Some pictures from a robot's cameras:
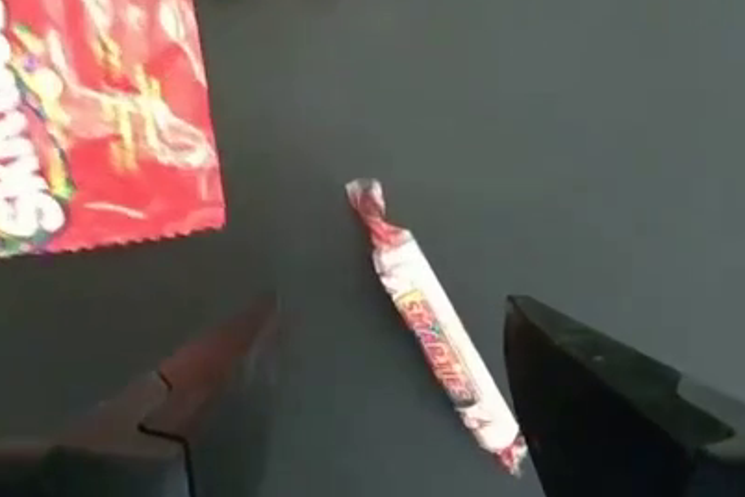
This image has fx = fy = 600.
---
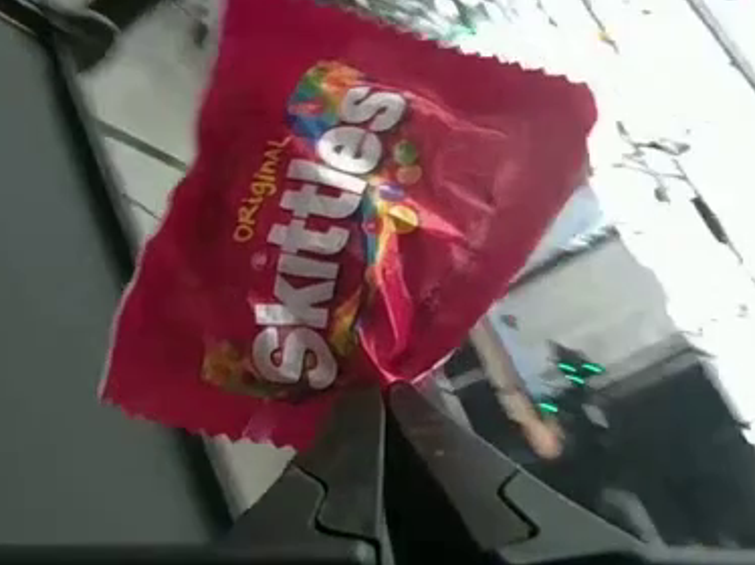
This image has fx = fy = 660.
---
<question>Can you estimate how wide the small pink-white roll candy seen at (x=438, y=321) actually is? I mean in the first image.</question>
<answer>1.2 cm</answer>
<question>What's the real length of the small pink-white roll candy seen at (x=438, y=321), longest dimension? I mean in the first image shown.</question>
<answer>9.5 cm</answer>
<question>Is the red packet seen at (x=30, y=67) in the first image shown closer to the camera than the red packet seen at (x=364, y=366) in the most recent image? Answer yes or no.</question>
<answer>no</answer>
